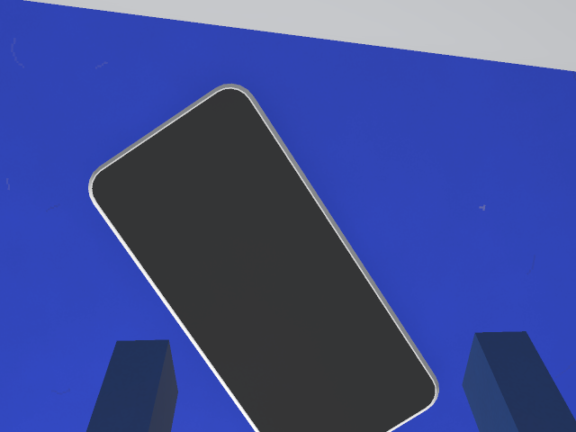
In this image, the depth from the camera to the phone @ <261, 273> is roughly 20 cm.
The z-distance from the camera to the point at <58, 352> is 22 cm.
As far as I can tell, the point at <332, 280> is 20 cm from the camera.
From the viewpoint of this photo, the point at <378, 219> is 21 cm away.
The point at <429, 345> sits 22 cm from the camera.
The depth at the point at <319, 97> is 20 cm.
